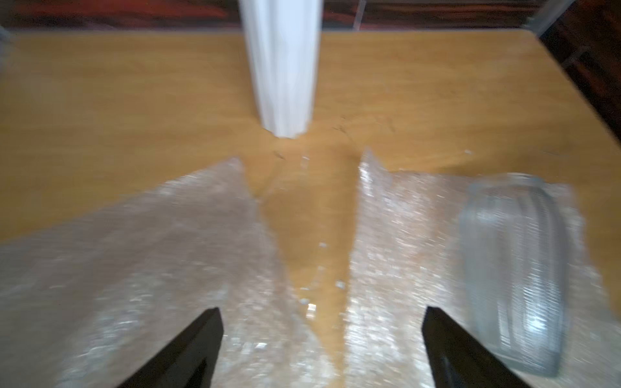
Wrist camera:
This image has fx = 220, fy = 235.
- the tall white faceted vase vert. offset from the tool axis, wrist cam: Up 0.13 m.
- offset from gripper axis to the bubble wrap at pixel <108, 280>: Left 0.24 m, down 0.11 m.
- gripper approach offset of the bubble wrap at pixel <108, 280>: 0.12 m.
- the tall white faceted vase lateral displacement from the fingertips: Left 0.03 m.
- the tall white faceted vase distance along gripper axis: 0.17 m.
